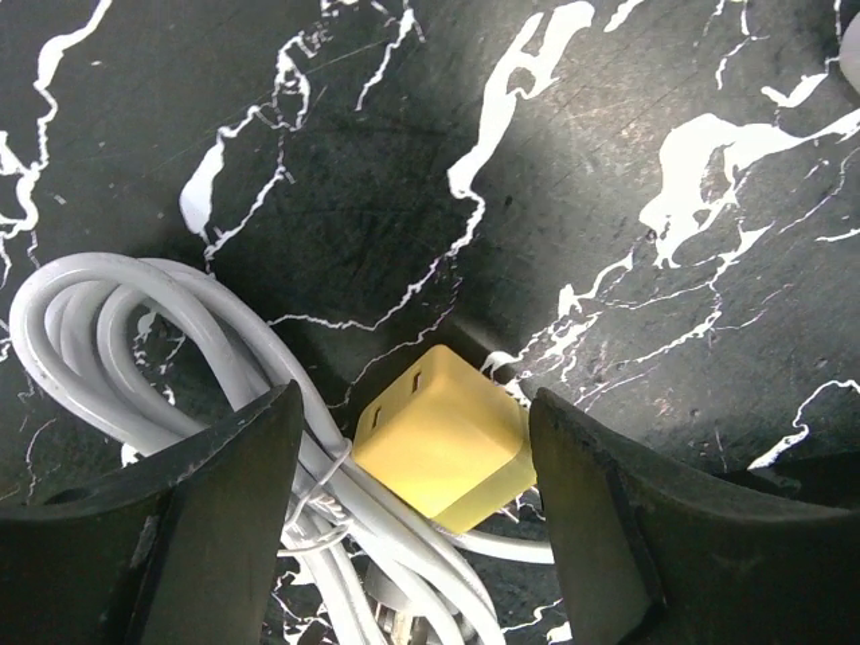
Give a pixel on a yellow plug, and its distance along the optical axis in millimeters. (444, 437), 141mm
